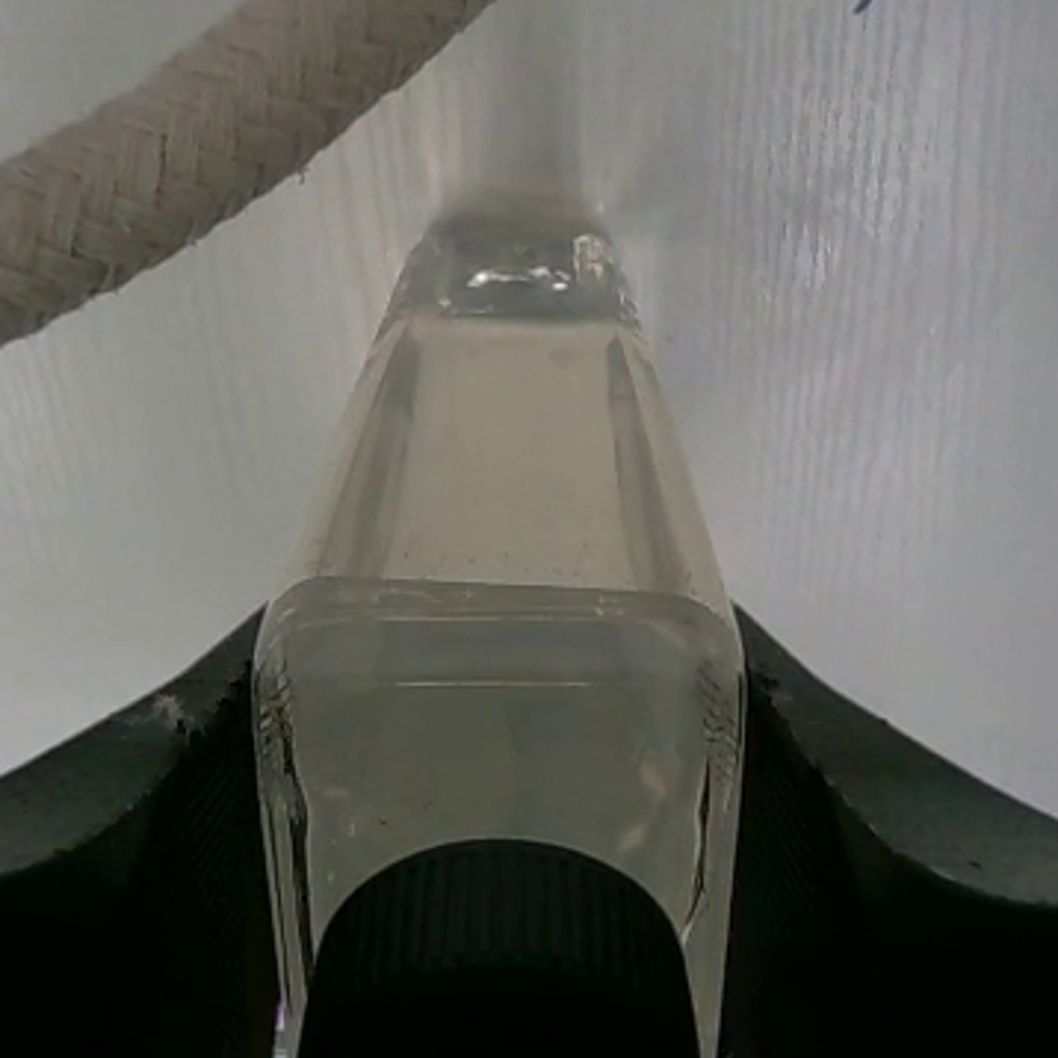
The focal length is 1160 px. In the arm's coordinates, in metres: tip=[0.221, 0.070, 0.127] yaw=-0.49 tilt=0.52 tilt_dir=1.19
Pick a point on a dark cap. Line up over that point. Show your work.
Dark cap: at (506, 997)
Spot straight below the gripper: (502, 601)
Gap right in the image ~ 0.006 m
Gap up in the image ~ 0.006 m (measured in the arm's xy plane; from this camera angle, the point appears below the landing spot)
Image right, in the arm's axes = (cos(yaw), sin(yaw)) = (cos(-0.49), sin(-0.49)) = (0.882, -0.471)
Image up, in the arm's axes = (-sin(yaw), cos(yaw)) = (0.471, 0.882)
Move = gap right * image right + gap up * image up = 0.006 * (0.882, -0.471) + 0.006 * (0.471, 0.882) = (0.008, 0.002) m
Goal = tip + move = (0.221, 0.070) + (0.008, 0.002) = (0.229, 0.072) m
Length of the move = sqrt(0.008**2 + 0.002**2) = 0.008 m
Lined up before the move (within 0.02 m)? 0.008 < 0.02, so yes
